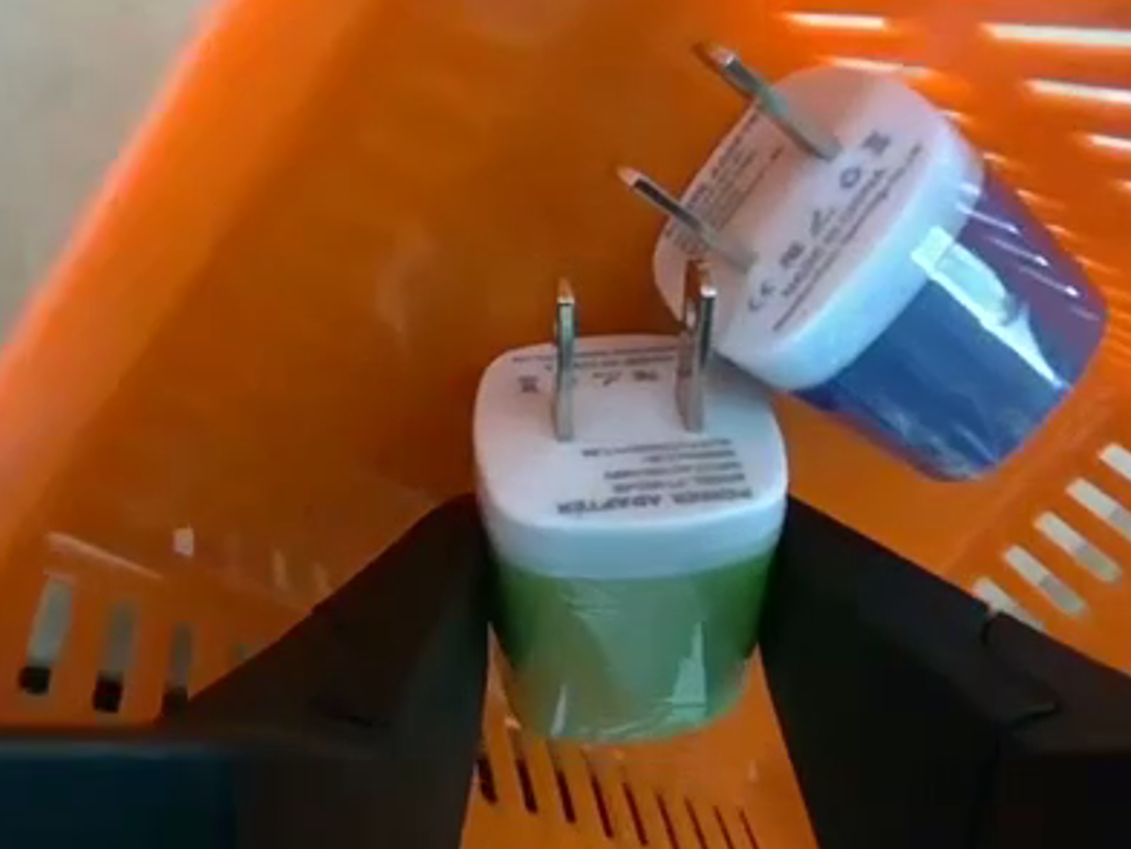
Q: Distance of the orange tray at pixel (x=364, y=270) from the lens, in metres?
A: Close to 0.096 metres.
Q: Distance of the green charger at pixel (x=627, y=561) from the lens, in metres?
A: Close to 0.080 metres.
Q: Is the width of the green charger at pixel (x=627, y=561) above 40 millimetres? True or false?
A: False.
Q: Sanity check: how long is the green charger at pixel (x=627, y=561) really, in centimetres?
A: About 4.0 centimetres, I think.
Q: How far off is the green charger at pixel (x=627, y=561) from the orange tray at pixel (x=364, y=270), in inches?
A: Estimated: 1.6 inches.
